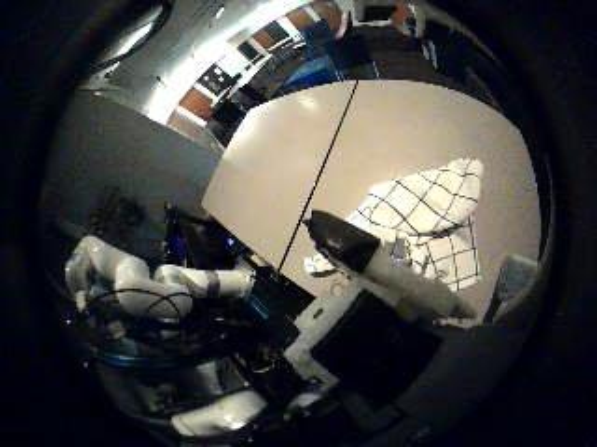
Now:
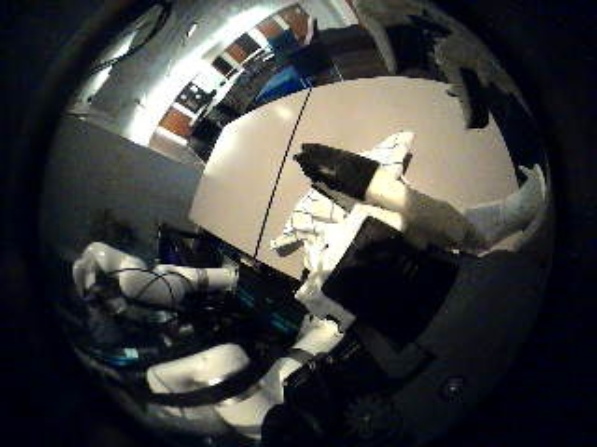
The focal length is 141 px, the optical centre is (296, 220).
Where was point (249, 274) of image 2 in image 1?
[265, 282]
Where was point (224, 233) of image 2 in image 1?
[240, 231]
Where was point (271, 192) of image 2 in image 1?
[305, 196]
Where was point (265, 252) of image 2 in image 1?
[292, 267]
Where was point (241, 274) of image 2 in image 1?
[257, 281]
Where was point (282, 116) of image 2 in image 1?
[321, 105]
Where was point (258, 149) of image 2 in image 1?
[290, 140]
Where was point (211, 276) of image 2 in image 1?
[223, 281]
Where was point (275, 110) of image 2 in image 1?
[311, 98]
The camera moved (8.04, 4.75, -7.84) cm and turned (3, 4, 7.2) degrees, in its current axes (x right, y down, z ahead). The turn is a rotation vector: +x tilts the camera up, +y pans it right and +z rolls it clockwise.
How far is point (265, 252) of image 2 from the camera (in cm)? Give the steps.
Same point in image 1: (292, 267)
Lens distortion: small
Without the rotation = (292, 267) rotated by (-3, -4, -7.2) degrees = (289, 276)
Shift in x = 289 - 265 = 24 px
Pixels from centre = 289 - 296 = -7 px
Depth = (focal length * move right - pixels from centre * move ahead) / shift = (141 * 8.04 - (-7) * (-7.84)) / 24 = (1133.64 - 54.88) / 24 = 1078.76 / 24 = 44.9 cm
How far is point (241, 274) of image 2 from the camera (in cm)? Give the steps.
Same point in image 1: (257, 281)
Lens distortion: small
Without the rotation = (257, 281) rotated by (-3, -4, -7.2) degrees = (254, 297)
Shift in y = 297 - 274 = 23 px
Pixels from centre = 297 - 220 = 77 px
Depth = (focal length * move down - pixels from centre * move ahead) / shift = (141 * 4.75 - 77 * (-7.84)) / 23 = (669.75 - (-603.68)) / 23 = 1273.43 / 23 = 55.4 cm
